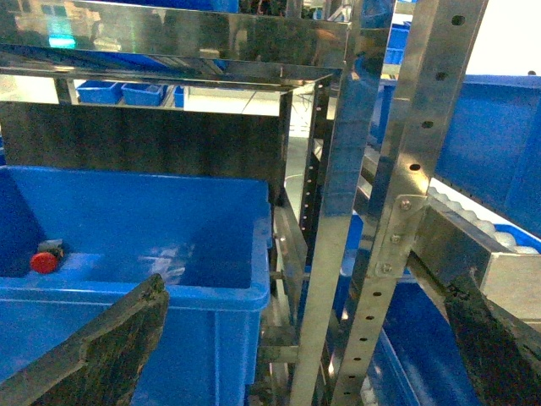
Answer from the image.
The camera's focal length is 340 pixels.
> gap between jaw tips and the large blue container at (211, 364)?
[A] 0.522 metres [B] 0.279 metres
[B]
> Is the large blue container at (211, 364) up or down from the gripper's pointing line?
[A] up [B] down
[B]
